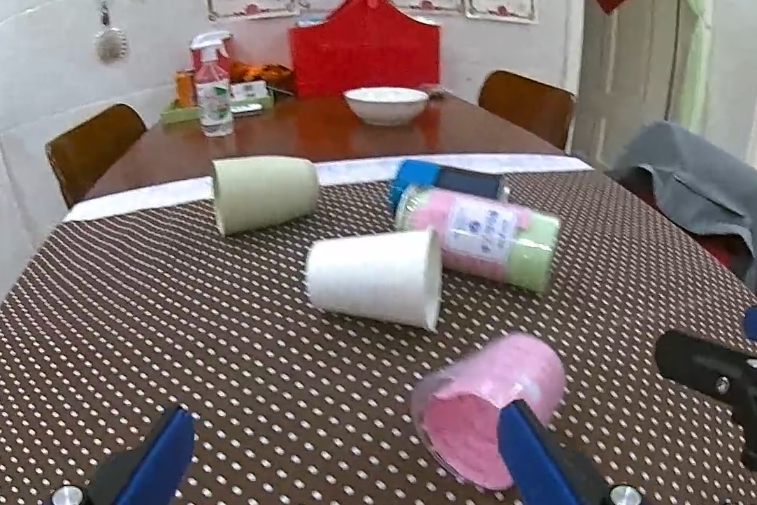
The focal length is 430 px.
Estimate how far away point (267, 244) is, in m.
0.429
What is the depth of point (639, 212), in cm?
48.1
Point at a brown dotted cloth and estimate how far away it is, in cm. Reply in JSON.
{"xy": [270, 385], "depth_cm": 27.9}
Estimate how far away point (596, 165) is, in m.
2.164
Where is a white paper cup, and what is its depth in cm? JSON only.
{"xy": [375, 280], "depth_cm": 28.9}
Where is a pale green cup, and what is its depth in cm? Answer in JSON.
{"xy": [265, 192], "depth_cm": 41.9}
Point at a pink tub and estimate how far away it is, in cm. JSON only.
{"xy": [487, 406], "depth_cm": 19.2}
